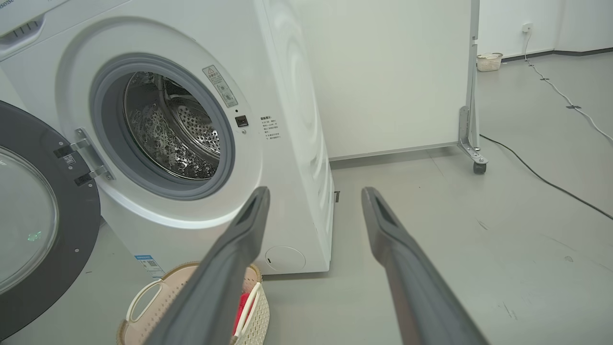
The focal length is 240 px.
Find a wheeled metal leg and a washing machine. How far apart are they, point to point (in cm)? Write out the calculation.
Wheeled metal leg: pixel (465, 145), depth ≈ 105.7 cm
Washing machine: pixel (145, 142), depth ≈ 65.0 cm
Difference across the image ≈ 116.9 cm
Depth difference = 105.7 - 65.0 = 40.7 cm
Total distance = √(difference across the image² + depth difference²) = √(116.9² + 40.7²) = 123.8 cm
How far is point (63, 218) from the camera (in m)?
0.498
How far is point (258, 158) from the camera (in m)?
0.522
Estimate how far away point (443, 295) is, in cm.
6.2
